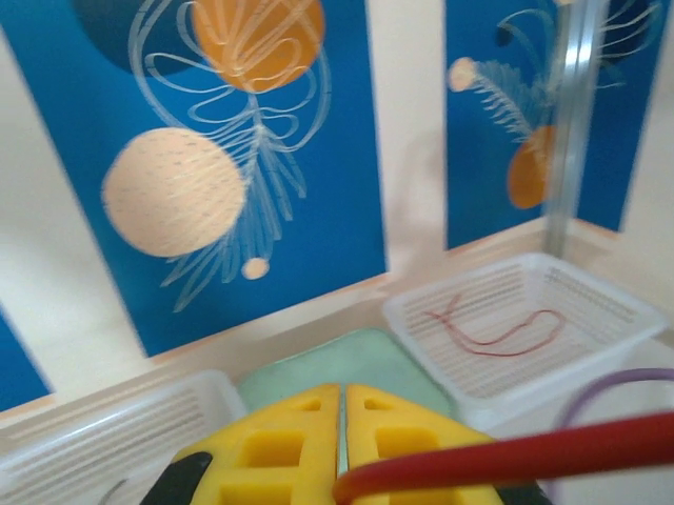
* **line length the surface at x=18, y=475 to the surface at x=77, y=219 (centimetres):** 32.9
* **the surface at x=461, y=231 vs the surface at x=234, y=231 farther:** surface at x=461, y=231
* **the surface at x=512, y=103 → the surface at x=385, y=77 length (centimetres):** 26.1
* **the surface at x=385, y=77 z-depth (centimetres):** 59.8
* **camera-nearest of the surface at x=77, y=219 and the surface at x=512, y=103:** surface at x=77, y=219
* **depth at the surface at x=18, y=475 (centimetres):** 51.3
